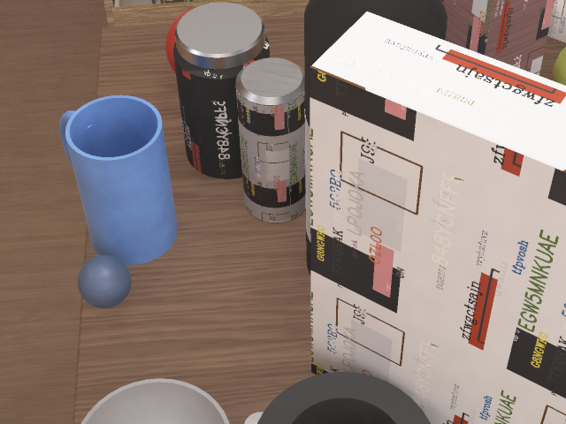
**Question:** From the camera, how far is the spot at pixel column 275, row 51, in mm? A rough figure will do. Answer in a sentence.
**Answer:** The picture puts the spot at pixel column 275, row 51 at a depth of 978 mm.

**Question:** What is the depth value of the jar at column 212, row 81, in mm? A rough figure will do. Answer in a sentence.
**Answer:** Along the camera's viewing axis, the jar at column 212, row 81 is 777 mm out.

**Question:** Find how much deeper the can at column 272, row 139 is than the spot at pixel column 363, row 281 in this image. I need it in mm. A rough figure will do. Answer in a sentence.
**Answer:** Compared with the spot at pixel column 363, row 281, the can at column 272, row 139 is farther from the lens by 135 mm.

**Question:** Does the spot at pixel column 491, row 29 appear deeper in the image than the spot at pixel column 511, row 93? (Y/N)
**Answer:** Y.

